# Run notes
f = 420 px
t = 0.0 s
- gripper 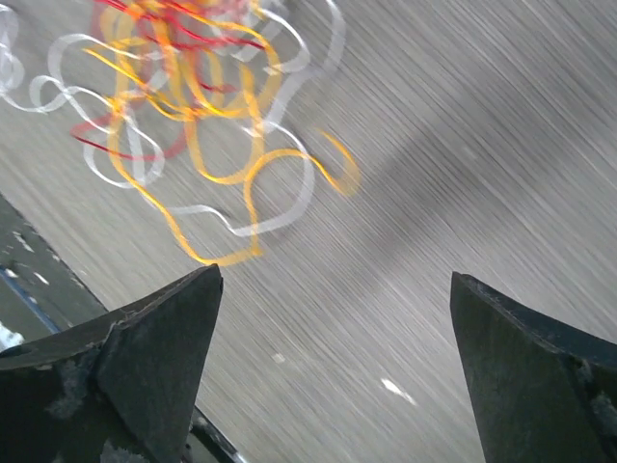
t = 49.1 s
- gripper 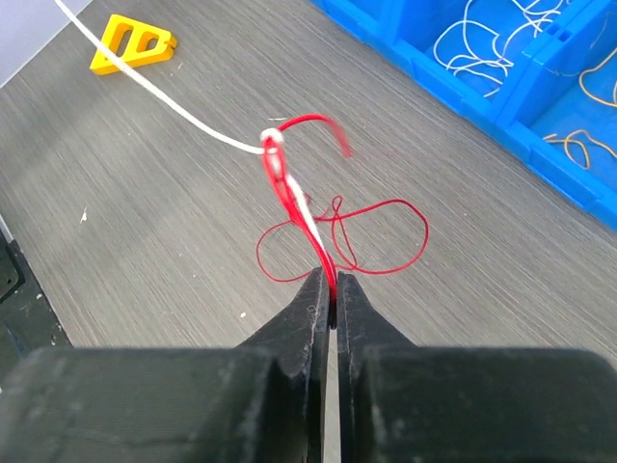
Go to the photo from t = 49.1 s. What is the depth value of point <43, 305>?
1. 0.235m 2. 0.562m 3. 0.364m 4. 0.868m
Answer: 2.
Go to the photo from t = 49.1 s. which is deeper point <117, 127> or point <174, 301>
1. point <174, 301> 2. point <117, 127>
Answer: 2.
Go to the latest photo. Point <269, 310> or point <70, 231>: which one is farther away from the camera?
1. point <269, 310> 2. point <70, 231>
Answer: 2.
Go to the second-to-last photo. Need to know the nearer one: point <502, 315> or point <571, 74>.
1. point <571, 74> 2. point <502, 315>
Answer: 2.
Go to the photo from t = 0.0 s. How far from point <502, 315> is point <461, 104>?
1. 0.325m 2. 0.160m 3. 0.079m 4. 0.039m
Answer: 2.
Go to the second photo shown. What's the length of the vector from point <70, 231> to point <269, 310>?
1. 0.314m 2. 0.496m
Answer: 1.
